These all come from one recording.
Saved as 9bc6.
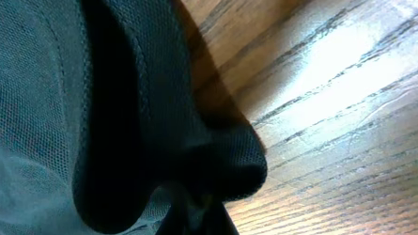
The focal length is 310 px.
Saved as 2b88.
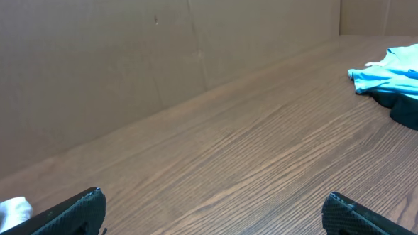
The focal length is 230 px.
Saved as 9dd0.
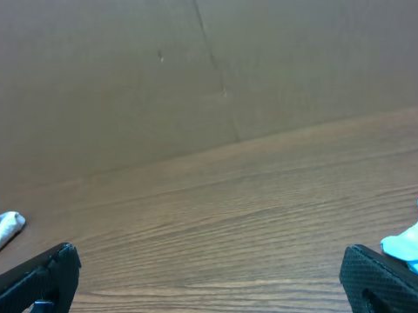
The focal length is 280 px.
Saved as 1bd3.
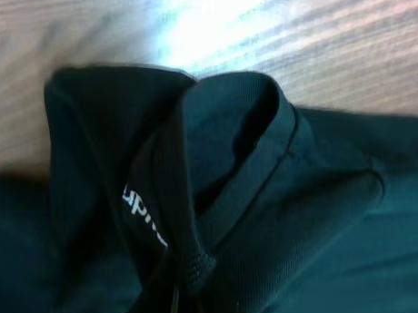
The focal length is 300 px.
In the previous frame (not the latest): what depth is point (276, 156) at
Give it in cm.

53.2 cm.

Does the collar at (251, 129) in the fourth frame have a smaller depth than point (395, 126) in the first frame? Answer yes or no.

No.

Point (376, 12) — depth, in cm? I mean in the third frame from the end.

82.8 cm.

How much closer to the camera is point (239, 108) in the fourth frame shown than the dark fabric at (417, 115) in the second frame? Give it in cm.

16.5 cm.

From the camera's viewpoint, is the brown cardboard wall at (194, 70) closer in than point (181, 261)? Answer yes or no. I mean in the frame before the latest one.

No.

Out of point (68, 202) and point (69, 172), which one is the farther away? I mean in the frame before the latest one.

Point (69, 172).

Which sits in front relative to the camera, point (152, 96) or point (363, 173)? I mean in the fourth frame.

Point (152, 96).

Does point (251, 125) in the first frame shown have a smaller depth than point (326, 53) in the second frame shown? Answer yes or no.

Yes.

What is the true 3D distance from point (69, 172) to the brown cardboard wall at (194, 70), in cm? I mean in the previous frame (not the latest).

45.6 cm.

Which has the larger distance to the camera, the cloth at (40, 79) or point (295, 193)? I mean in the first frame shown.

Point (295, 193).

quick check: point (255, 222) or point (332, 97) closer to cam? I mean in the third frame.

Point (255, 222).

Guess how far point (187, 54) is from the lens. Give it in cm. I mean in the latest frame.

19.6 cm.

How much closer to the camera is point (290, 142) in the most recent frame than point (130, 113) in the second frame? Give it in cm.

38.7 cm.

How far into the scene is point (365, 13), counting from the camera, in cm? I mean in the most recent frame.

21.5 cm.

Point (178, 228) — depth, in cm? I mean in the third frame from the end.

29.7 cm.

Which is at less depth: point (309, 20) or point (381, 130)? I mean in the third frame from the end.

Point (381, 130).

